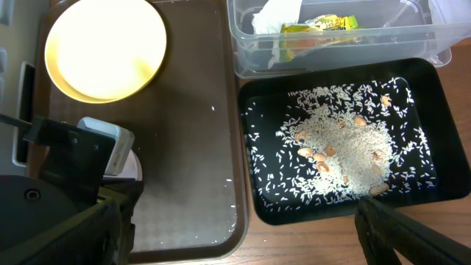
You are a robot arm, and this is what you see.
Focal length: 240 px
### Give the depth of the brown serving tray at 190,217 relative to the camera. Answer in centimetres. Answer in JSON.
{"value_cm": 32.3}

### vertical offset, wrist-cam image, gripper line to the black tray at 413,69
Answer in centimetres. Answer in JSON. Positive means down.
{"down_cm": -1.2}

### Horizontal alignment with the brown serving tray at 190,217 requires moving which way, left or right? Answer in JSON.
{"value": "left"}

### Where does the black tray at 413,69 sit, left or right, with respect to the gripper? Answer in JSON.
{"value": "right"}

